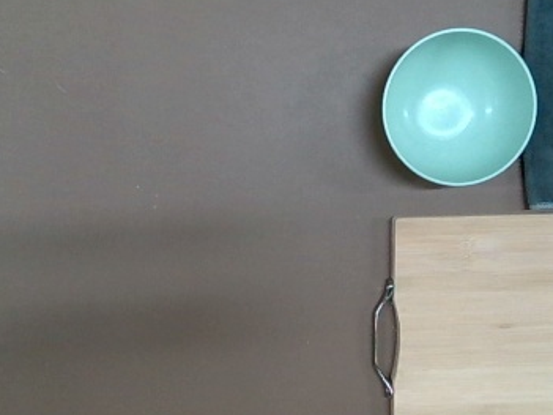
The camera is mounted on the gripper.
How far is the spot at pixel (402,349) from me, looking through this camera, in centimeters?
~58.4 centimeters
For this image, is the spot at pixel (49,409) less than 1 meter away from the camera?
yep
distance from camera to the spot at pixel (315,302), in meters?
~0.588 meters
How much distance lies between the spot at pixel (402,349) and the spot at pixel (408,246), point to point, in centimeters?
~10.0 centimeters
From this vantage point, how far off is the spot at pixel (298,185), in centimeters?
~57.7 centimeters
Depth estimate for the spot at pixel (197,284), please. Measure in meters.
~0.585 meters
